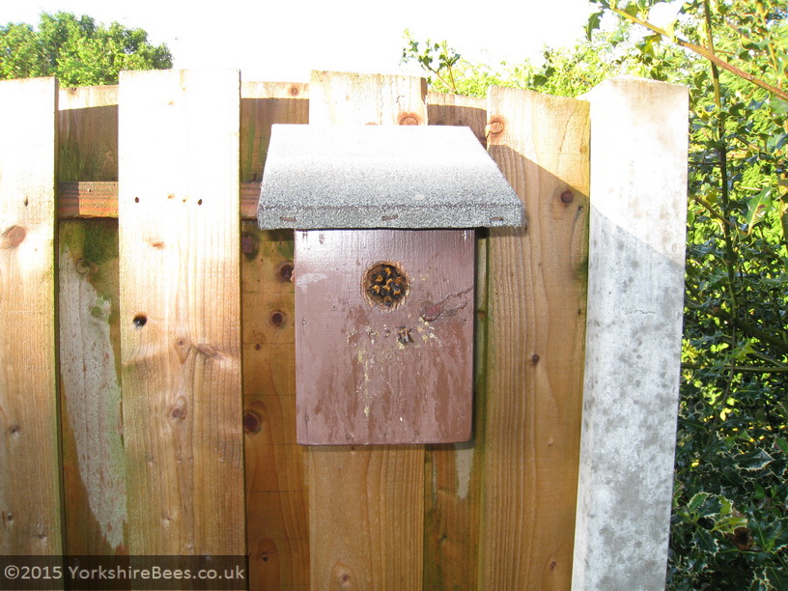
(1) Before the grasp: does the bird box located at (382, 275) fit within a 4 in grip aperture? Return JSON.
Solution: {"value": false}
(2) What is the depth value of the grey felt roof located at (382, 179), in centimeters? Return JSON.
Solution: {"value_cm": 65.3}
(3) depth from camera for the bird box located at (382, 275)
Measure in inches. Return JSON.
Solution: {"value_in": 27.9}
